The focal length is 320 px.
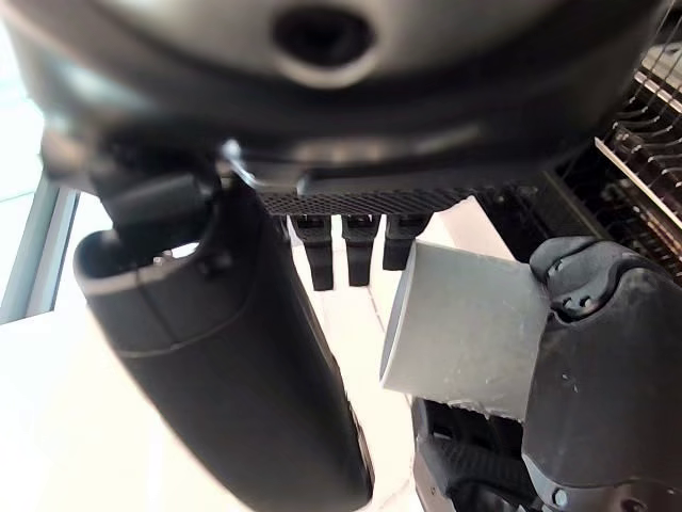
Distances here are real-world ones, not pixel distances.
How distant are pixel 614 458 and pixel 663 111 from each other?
0.52 meters

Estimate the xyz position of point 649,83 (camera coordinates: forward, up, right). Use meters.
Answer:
(0.408, 0.238, 0.402)

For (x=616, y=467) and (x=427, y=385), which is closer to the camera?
(x=616, y=467)

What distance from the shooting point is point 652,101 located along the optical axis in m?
0.40

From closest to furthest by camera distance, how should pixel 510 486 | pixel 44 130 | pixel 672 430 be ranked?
pixel 44 130 → pixel 672 430 → pixel 510 486

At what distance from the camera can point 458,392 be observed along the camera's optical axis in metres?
0.12

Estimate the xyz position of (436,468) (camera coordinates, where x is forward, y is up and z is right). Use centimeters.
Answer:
(11.8, -7.4, 3.6)

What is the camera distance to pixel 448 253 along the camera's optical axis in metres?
0.12

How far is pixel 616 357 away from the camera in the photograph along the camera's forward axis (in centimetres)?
8.1

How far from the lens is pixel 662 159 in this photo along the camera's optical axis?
0.36 meters

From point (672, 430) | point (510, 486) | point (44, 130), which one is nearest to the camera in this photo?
point (44, 130)

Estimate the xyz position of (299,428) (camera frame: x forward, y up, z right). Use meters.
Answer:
(0.071, -0.036, -0.009)

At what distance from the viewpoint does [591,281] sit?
9.2 cm

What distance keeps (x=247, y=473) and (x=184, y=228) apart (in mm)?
56

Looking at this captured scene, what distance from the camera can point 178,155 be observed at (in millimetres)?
49

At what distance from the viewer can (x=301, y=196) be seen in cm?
6.9

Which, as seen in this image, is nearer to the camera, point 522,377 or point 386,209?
point 386,209

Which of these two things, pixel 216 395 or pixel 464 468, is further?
pixel 464 468

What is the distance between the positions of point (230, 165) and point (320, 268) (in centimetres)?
11.5

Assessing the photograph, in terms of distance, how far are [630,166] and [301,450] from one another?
0.49m

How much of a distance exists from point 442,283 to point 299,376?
73 mm

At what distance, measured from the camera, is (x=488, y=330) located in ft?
0.38

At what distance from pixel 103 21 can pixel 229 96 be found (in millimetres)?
15
